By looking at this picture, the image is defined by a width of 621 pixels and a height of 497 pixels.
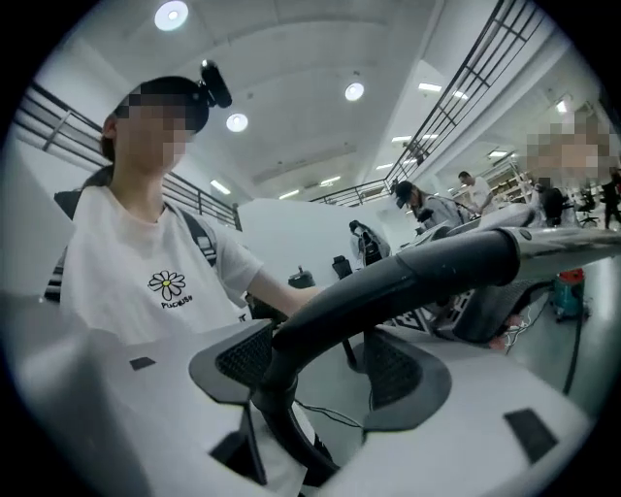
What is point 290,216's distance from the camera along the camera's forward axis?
3980mm

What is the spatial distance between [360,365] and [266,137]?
19.676ft

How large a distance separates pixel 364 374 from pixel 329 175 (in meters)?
7.905

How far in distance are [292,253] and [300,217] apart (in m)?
1.020

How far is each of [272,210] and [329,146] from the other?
3752mm

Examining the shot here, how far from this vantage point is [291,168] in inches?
231.01

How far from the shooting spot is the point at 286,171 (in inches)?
234.22

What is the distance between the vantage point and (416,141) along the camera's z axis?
3260mm

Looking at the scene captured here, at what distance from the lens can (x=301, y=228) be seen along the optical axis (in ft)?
12.812

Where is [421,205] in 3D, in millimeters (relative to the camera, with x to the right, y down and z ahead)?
(919, -394, 1068)

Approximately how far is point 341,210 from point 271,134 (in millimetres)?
3436

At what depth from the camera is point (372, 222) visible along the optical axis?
3948 mm

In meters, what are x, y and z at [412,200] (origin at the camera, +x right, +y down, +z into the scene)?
(0.847, -0.437, 1.092)

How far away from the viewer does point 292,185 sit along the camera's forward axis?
23.178 feet

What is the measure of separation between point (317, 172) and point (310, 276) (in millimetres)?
5569

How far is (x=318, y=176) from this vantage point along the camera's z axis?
695.8 centimetres

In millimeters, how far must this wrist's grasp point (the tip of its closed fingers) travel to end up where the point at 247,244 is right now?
4174

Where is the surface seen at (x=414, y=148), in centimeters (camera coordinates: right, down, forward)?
(310.6, -319.7, 346.9)

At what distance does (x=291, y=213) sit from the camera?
4.007 m
